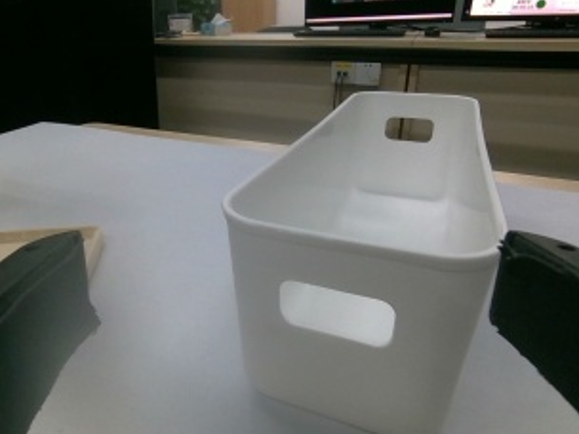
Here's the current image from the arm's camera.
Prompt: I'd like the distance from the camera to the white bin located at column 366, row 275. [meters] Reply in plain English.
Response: Measured from the camera, the white bin located at column 366, row 275 is 0.136 m away.

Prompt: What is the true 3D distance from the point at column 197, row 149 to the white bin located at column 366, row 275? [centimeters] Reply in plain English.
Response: The Euclidean distance from the point at column 197, row 149 to the white bin located at column 366, row 275 measures 42.5 cm.

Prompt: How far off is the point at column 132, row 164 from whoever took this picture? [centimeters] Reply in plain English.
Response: The camera sees the point at column 132, row 164 at a depth of 47.7 cm.

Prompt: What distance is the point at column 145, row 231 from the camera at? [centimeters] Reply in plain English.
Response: The point at column 145, row 231 appears at a camera distance of 33.5 cm.

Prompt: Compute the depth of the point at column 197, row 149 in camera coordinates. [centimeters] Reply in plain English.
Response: Measured from the camera, the point at column 197, row 149 is 52.2 cm away.

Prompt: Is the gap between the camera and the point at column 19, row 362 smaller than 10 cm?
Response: Yes

